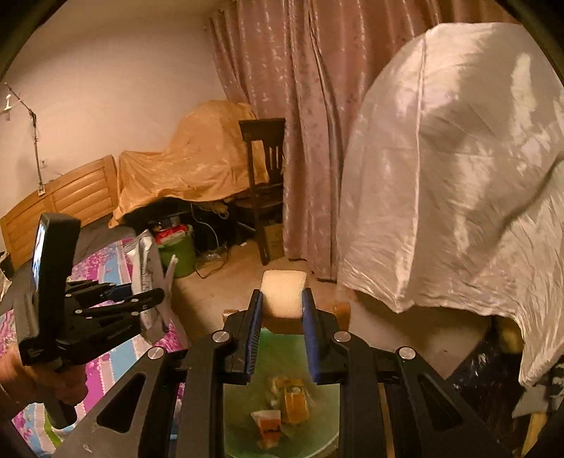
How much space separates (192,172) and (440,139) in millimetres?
1565

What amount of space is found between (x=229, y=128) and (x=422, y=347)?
5.837ft

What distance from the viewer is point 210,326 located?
1.081 metres

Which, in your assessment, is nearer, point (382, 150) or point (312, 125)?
point (382, 150)

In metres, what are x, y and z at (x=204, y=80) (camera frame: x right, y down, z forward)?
(-0.845, -1.742, 1.783)

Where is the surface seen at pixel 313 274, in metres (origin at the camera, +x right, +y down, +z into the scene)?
(0.211, 0.231, 1.400)

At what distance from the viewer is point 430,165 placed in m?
0.287

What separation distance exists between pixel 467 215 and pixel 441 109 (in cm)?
19.9

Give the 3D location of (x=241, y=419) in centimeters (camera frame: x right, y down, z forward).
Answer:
(-7.5, 34.0, 30.1)

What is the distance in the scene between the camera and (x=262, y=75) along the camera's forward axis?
4.434ft

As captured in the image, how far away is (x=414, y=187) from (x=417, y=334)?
479mm

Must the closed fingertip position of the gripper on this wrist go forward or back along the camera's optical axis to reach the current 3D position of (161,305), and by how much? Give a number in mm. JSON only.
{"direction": "forward", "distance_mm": 85}

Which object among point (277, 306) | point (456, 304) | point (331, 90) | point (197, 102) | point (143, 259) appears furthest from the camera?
point (197, 102)

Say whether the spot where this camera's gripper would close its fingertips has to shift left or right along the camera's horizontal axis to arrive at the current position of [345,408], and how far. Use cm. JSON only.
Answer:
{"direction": "right", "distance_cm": 1.8}

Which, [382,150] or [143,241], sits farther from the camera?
[382,150]

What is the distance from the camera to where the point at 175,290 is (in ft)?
4.488

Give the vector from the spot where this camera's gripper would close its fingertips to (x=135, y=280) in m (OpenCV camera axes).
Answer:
(-0.169, 0.010, 0.076)

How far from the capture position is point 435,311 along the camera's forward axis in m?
0.462

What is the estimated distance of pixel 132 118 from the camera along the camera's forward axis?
1.473 metres

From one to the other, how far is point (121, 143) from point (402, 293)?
2.313m

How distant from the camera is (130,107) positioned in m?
1.417

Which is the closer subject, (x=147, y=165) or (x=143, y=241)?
(x=143, y=241)

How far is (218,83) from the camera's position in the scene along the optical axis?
189.1 centimetres

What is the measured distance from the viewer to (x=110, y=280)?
60.3cm

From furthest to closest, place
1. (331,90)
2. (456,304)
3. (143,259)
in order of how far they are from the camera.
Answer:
(331,90) > (456,304) > (143,259)

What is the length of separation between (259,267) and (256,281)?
15.9 cm

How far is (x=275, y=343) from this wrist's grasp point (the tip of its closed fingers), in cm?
29.4
